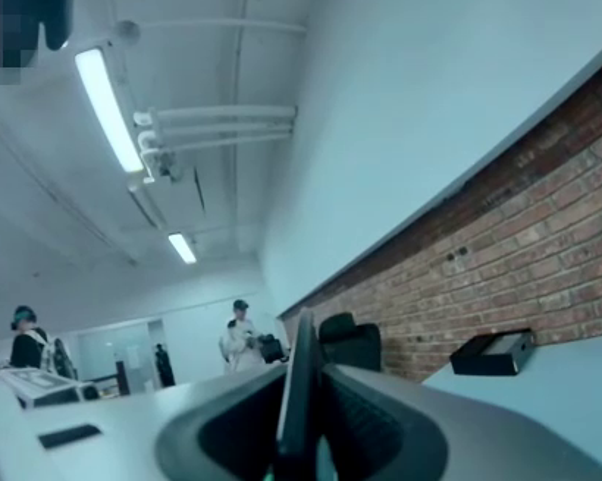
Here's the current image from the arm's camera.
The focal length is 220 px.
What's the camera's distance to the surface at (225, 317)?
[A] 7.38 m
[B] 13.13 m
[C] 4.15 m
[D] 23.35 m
C

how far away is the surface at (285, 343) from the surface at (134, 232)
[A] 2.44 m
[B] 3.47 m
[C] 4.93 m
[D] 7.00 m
B

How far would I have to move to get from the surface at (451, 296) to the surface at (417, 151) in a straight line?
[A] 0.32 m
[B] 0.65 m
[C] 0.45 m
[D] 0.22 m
B

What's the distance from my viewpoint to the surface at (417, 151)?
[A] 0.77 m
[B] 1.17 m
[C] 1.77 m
A

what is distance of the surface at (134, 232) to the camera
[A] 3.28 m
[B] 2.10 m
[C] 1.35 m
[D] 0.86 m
A

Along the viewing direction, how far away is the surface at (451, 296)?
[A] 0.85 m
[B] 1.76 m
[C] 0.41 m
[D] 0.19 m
A

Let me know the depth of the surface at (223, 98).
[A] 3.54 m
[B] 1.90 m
B

